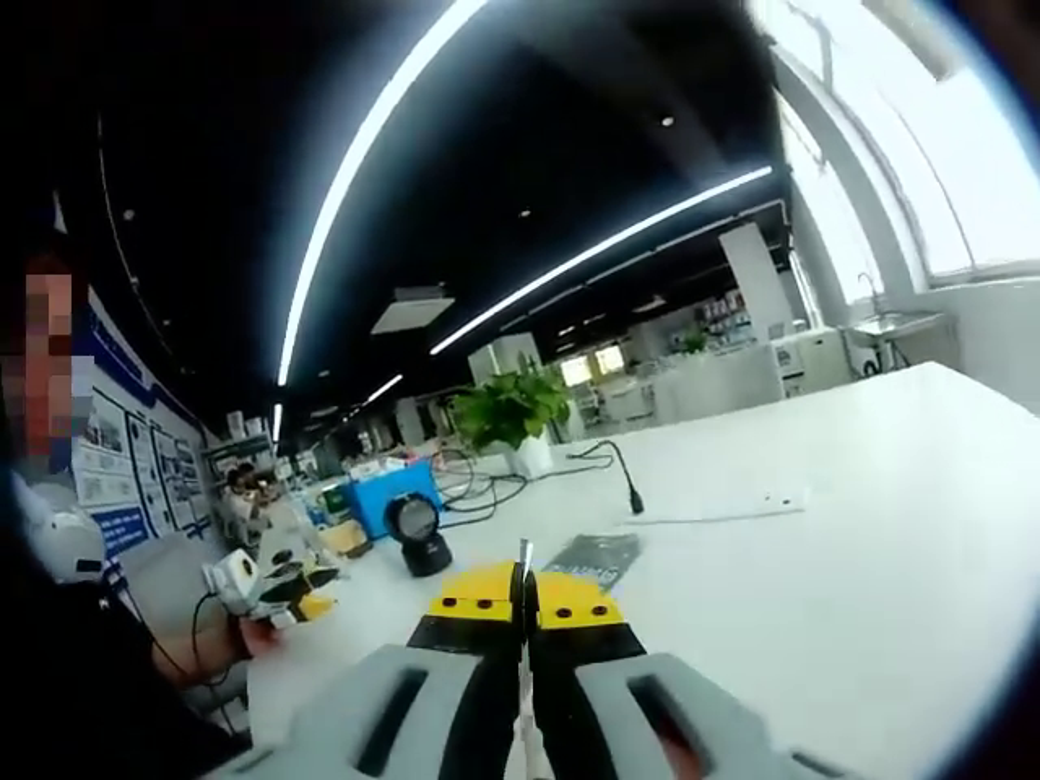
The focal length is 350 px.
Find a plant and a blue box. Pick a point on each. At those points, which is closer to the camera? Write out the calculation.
Plant: at (511, 407), depth: about 95.2 cm
Blue box: at (369, 494), depth: about 75.2 cm
Comparison: 75.2 < 95.2
Closer to the camera: blue box
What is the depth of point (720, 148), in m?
2.350
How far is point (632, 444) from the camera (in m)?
0.965
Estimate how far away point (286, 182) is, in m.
1.508
